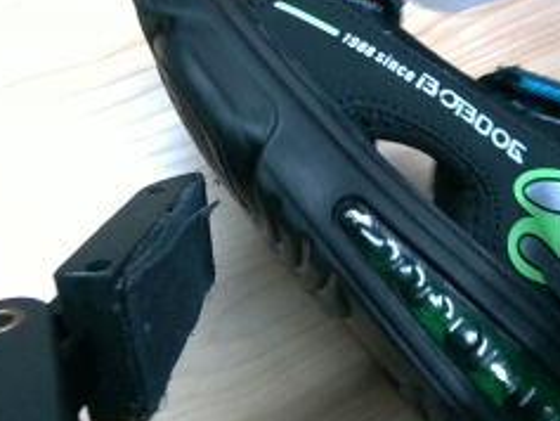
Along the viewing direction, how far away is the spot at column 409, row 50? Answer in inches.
5.2 inches.

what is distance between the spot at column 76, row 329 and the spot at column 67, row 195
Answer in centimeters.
10.9 centimeters.

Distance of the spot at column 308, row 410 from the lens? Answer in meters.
0.147 meters.

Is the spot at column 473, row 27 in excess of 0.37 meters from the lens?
No.

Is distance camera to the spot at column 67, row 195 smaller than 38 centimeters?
Yes.

